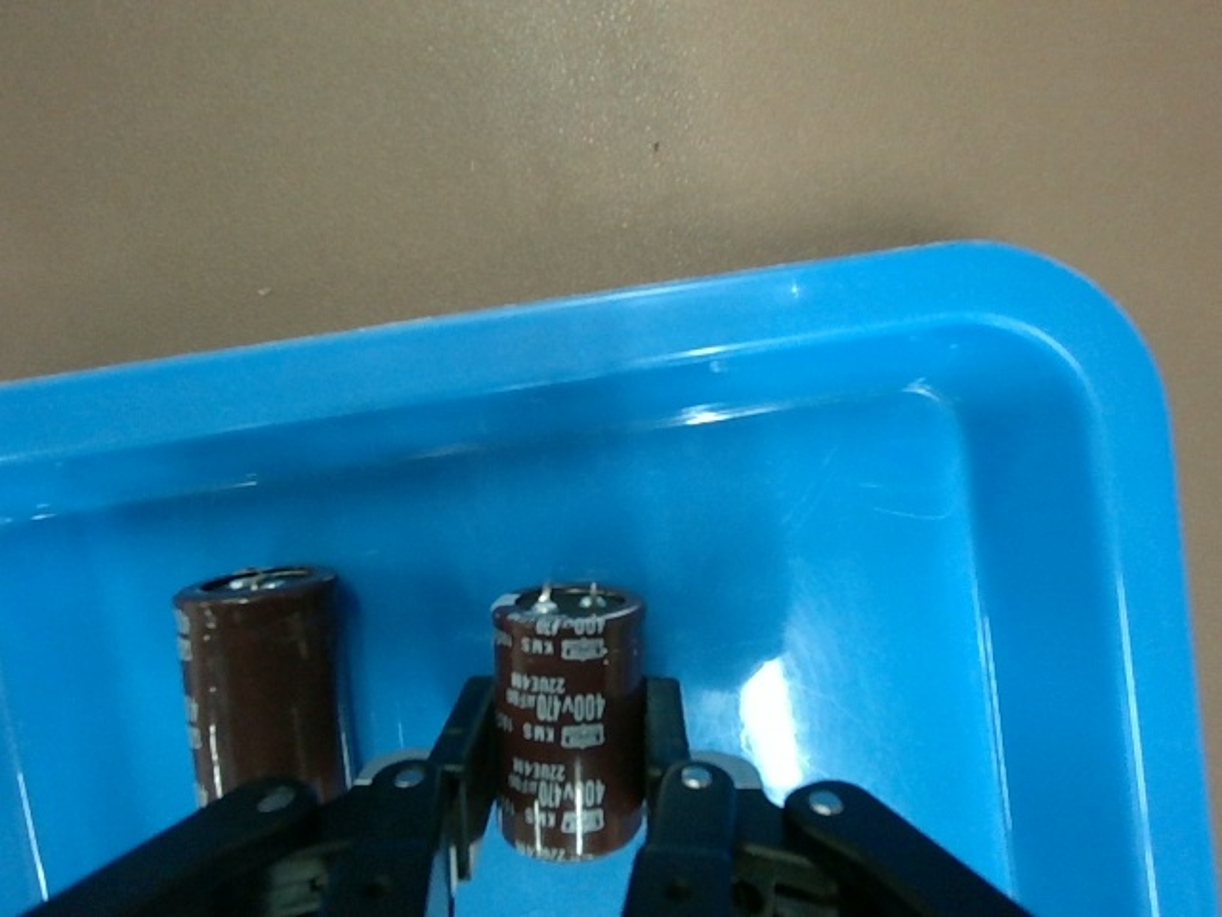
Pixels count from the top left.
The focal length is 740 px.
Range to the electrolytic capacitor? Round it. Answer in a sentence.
That's 5 in.

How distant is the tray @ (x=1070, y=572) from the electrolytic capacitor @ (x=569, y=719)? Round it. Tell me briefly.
Roughly 4 in.

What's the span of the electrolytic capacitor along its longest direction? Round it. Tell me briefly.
Around 2 in, longest side.

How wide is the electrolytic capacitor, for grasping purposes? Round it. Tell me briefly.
Maybe 1 in.

